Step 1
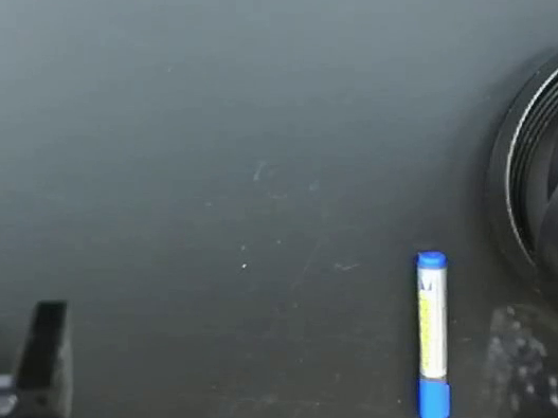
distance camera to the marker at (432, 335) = 0.563 meters
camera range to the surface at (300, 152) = 0.528 meters
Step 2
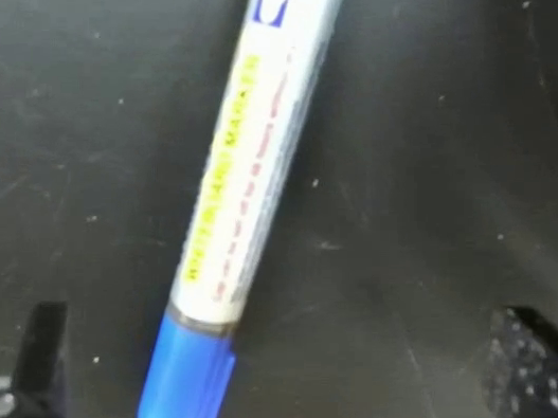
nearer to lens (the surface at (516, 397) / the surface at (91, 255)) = the surface at (516, 397)
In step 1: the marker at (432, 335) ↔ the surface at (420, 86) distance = 0.171 meters
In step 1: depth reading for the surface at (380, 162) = 0.540 meters
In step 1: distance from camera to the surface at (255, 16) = 0.500 meters
